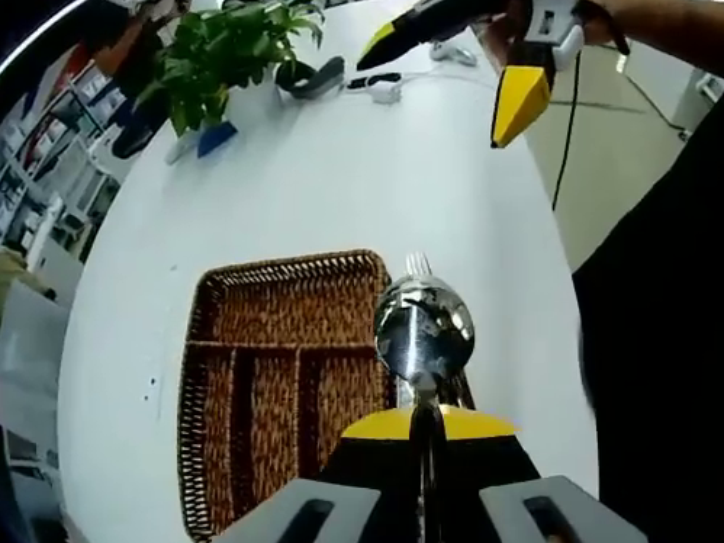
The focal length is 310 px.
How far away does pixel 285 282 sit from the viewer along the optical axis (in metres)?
0.38

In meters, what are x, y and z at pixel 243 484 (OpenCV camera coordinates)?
(-0.145, 0.231, 0.264)

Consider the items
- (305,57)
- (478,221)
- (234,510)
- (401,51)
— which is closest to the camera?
(401,51)

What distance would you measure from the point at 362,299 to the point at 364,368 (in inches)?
3.02

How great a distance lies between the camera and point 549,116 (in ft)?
4.51

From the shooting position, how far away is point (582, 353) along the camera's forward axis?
24.5 cm

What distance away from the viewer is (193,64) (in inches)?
16.09

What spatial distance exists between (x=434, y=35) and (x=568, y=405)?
0.36 meters

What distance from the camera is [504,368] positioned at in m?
0.27

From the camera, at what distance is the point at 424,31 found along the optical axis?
186mm

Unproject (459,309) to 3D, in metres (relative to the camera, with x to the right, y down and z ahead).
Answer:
(0.044, 0.018, 0.134)

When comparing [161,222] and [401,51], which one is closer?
[401,51]

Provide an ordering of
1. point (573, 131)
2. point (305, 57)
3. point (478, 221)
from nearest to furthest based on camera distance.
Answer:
point (478, 221)
point (305, 57)
point (573, 131)

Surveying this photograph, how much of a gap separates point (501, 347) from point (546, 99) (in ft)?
0.77

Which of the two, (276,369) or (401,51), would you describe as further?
(276,369)

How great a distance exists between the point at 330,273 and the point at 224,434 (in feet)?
0.79

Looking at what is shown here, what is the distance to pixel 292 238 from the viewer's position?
42.0 centimetres

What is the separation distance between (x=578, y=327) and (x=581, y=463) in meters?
0.15

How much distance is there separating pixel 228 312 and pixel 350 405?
0.21m

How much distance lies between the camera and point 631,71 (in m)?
1.33

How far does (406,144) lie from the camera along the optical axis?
0.45 m

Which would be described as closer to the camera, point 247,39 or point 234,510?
point 234,510

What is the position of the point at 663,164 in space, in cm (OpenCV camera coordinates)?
(169.4, -65.5, 102.9)
